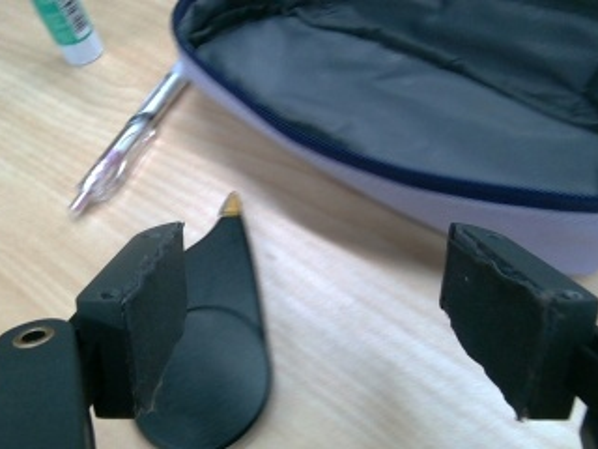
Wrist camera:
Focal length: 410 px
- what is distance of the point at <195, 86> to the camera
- 9.1 in, roughly.
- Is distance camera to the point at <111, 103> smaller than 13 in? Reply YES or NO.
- YES
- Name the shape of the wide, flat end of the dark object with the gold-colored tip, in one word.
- Round
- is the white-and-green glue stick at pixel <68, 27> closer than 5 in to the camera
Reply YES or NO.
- NO
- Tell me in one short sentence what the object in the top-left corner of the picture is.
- It looks like a glue stick.
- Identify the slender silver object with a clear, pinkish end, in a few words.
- A pen
